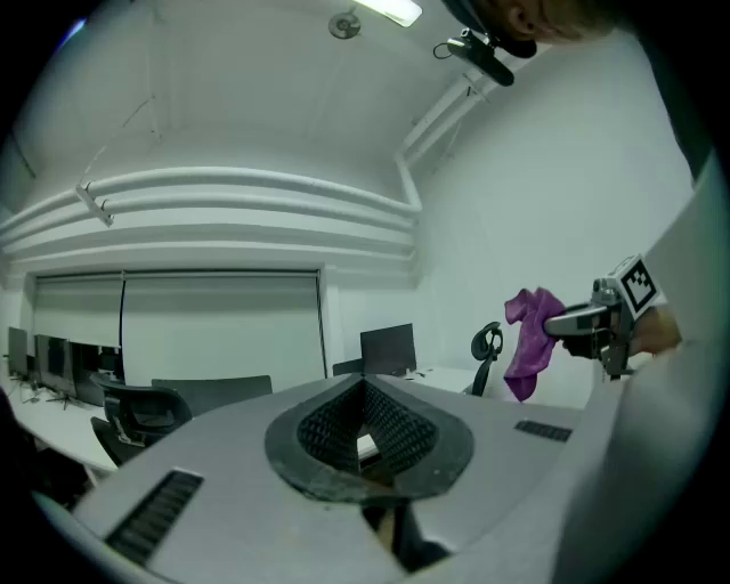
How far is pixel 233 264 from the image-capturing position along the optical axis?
3.569ft

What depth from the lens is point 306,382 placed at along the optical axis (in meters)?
1.253

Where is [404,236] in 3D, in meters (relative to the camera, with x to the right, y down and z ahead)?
(0.432, -0.577, 1.767)

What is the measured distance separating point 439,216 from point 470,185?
0.437m

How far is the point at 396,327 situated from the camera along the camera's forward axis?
1342 mm

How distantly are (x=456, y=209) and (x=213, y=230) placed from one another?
2087 mm

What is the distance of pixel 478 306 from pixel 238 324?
1.942 metres

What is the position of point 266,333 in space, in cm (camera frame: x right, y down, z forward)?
(-75.5, 33.5, 120.8)

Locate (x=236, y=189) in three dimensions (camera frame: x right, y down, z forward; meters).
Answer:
(-0.975, -0.773, 1.028)

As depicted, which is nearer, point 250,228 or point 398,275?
point 250,228

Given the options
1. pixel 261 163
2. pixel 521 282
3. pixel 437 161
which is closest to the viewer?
pixel 521 282

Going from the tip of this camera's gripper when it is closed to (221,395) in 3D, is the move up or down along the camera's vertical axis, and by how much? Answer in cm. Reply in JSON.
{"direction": "down", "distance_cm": 56.8}

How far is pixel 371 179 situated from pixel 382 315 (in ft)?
5.146

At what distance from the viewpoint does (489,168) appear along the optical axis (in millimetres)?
1155

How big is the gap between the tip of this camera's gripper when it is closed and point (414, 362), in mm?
1522

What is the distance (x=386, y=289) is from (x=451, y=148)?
1740mm

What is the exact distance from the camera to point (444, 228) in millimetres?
1605

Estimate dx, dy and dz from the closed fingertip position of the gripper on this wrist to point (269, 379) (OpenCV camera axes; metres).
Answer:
(-0.590, 0.498, 0.808)

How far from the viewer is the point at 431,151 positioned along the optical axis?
1.652 meters

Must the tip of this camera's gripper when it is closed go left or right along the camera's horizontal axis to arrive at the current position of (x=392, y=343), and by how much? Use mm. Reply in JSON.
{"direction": "right", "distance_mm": 215}

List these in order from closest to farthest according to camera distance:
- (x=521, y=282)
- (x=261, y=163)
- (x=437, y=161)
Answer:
(x=521, y=282)
(x=261, y=163)
(x=437, y=161)

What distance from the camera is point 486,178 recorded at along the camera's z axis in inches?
47.13

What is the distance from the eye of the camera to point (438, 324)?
163.0 centimetres

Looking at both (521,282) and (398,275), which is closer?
(521,282)

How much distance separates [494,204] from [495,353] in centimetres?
122.7

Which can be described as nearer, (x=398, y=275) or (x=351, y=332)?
(x=351, y=332)

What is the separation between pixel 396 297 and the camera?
1.673 meters
